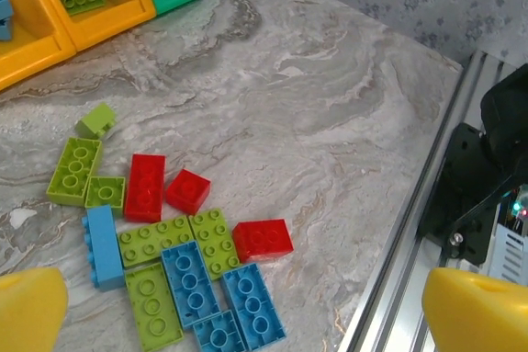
The photo places the blue brick located at 249,300 at a depth of 11.5 inches.
Lengthwise, the blue brick located at 249,300 comes in at around 2.4 inches.
The distance from the camera to the green brick located at 153,306 is 11.4 inches.
The true length of the green brick located at 153,306, not its pixel size, is 2.5 inches.
The green brick located at 153,306 is approximately 1.3 inches in width.
